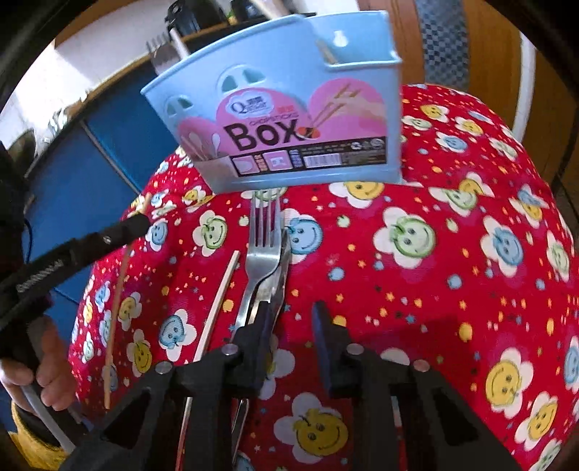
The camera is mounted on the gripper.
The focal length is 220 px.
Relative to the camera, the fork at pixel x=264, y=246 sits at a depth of 15.3cm.
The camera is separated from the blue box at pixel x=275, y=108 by 11.9cm.
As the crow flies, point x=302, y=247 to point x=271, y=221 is 3.0cm.
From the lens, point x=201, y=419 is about 4.6cm away.
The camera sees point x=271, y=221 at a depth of 15.8cm.
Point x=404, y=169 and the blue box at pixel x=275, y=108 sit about 12.5cm from each other.
